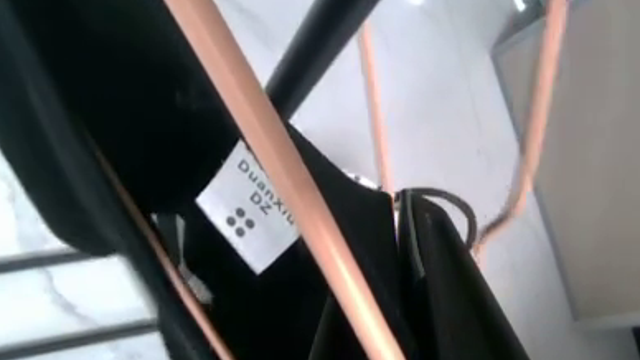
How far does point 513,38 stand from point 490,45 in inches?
2.83

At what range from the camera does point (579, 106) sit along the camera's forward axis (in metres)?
1.315

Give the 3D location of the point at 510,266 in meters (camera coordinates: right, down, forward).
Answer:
(0.492, 0.222, 1.342)

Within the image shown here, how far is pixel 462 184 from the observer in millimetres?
1384

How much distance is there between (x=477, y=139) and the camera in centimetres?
143.6

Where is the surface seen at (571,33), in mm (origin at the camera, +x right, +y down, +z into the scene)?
(614, -356, 1299)

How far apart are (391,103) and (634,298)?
0.762 meters

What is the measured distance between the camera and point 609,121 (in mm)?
1248

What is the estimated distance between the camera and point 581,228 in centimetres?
133.6

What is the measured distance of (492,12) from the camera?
5.117ft

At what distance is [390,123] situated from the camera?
4.463 ft

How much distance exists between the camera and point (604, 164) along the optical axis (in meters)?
1.268

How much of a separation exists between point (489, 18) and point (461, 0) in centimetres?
9.9

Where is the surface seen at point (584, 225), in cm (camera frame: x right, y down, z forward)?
(67.8, 11.5, 132.6)

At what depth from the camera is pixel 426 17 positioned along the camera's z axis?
147.4 centimetres

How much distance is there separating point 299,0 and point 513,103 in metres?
0.642
